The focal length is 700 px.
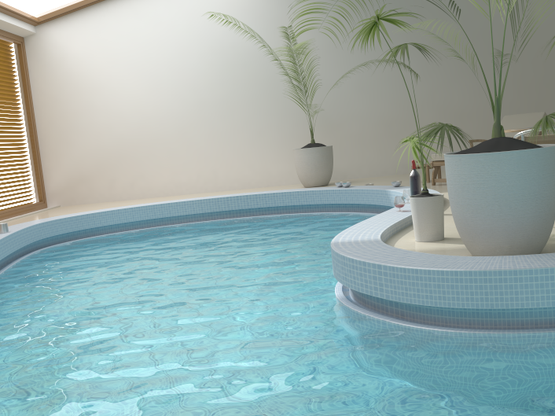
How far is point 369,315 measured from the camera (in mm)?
4095

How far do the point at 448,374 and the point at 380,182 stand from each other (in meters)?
8.23

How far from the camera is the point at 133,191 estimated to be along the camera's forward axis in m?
12.6

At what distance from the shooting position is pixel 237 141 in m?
12.5

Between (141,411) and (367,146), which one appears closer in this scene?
(141,411)

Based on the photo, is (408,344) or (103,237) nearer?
(408,344)

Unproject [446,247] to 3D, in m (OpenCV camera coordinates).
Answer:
(1.15, 0.27, 4.67)

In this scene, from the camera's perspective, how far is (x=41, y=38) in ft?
40.8

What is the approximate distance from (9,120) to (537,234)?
33.9ft

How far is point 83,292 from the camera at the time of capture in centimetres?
576

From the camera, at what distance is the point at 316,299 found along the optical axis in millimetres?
4672

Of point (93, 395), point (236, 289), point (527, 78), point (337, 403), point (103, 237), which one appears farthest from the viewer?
point (527, 78)

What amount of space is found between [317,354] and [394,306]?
74cm

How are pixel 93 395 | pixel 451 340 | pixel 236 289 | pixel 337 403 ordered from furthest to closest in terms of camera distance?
pixel 236 289 → pixel 451 340 → pixel 93 395 → pixel 337 403

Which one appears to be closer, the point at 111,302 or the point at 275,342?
the point at 275,342

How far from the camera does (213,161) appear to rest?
41.1ft

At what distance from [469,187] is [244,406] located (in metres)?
1.88

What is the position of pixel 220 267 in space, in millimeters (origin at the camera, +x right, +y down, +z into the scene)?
(-509, 535, 6254)

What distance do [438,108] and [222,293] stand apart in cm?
818

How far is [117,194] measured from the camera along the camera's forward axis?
12653 mm

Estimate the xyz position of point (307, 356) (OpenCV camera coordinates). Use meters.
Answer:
(0.15, 0.74, 3.47)

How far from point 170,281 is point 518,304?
3.20 metres

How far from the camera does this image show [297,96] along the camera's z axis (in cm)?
1235
